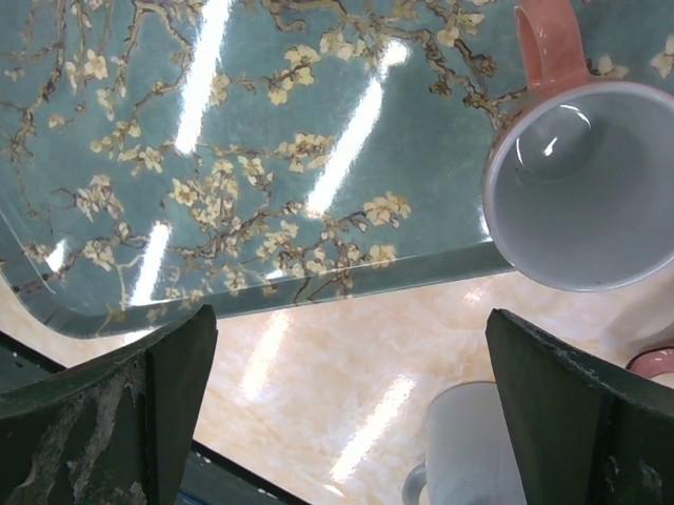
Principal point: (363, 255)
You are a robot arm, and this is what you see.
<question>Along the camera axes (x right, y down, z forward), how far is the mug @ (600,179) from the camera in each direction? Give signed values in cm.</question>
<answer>[10.5, -3.4, 20.1]</answer>
